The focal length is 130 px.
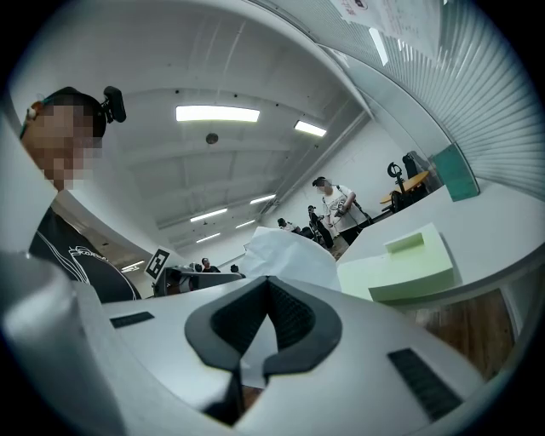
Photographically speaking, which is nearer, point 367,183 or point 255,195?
point 367,183

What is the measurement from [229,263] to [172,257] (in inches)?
251.00

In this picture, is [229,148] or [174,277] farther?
[229,148]

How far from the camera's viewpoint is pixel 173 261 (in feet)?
0.61

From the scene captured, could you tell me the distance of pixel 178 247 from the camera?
557.5 centimetres

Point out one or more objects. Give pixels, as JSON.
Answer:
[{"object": "folder", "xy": [410, 263]}, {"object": "sheet", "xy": [285, 251]}]

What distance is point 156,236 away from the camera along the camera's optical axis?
3396mm

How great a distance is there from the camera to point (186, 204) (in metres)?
4.17

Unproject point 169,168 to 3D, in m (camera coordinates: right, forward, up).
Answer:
(-2.616, 2.677, 1.207)

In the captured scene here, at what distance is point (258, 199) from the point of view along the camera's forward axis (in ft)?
17.50

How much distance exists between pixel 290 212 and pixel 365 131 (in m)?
4.71

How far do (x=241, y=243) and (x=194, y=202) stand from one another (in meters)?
3.17

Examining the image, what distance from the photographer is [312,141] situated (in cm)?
402.9

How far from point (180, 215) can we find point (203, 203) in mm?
1050

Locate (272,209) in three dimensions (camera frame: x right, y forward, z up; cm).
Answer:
(8.3, 710.5, 30.2)

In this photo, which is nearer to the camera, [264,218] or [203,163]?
[203,163]

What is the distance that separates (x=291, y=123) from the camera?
3.38 meters

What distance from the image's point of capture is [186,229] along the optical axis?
514.6 cm
